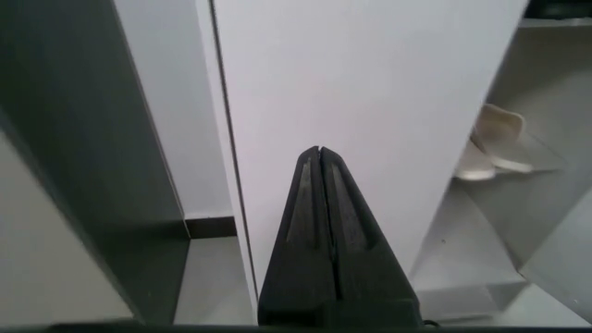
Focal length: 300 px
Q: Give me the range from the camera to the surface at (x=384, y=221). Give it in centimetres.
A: 34.0 centimeters
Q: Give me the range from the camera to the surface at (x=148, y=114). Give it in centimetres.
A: 47.0 centimeters
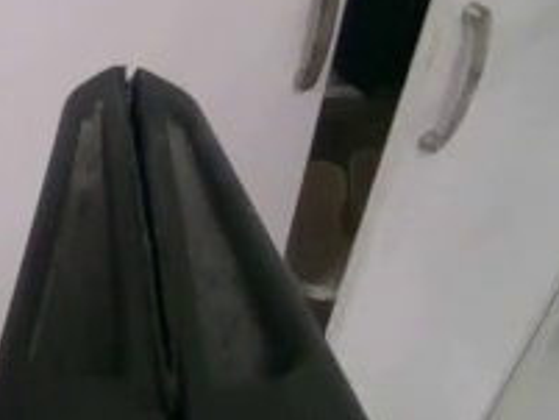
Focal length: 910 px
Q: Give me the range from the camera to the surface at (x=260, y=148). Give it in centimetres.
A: 51.9 centimeters
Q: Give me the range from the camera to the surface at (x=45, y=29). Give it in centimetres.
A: 42.2 centimeters
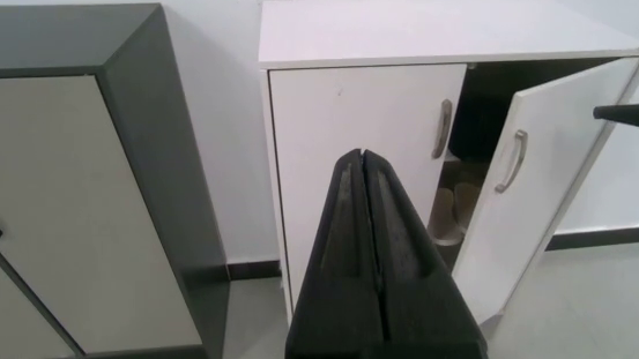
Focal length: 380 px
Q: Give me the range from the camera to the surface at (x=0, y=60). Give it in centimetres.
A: 38.9 centimeters
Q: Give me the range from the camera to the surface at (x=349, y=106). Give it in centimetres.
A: 42.5 centimeters
